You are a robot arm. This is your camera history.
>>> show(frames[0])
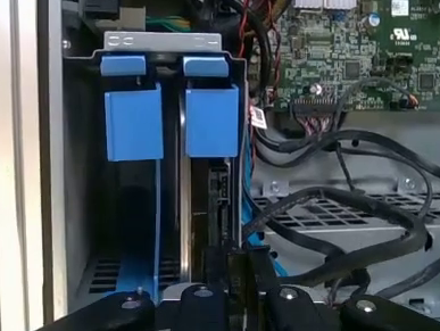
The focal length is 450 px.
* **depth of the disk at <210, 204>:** 18.2 cm
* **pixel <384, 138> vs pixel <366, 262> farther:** Pixel <384, 138>
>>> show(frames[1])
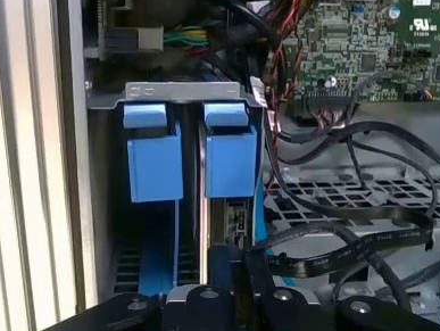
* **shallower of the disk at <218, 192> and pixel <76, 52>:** Pixel <76, 52>
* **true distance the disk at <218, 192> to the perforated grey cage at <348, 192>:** 16.8 cm
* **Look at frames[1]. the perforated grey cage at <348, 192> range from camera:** 32.5 cm
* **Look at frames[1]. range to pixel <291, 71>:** 31.3 cm
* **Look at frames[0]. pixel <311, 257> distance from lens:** 24.9 cm
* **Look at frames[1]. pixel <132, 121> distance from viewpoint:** 16.7 cm
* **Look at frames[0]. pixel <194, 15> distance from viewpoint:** 24.6 cm
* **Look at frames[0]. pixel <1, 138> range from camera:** 30.0 cm
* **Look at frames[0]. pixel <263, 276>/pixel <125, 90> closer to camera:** Pixel <263, 276>
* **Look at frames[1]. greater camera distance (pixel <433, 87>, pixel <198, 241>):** Pixel <433, 87>
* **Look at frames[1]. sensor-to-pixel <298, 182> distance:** 34.1 cm
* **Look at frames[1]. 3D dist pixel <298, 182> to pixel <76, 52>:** 22.5 cm
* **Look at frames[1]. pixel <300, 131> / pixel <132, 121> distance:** 18.7 cm
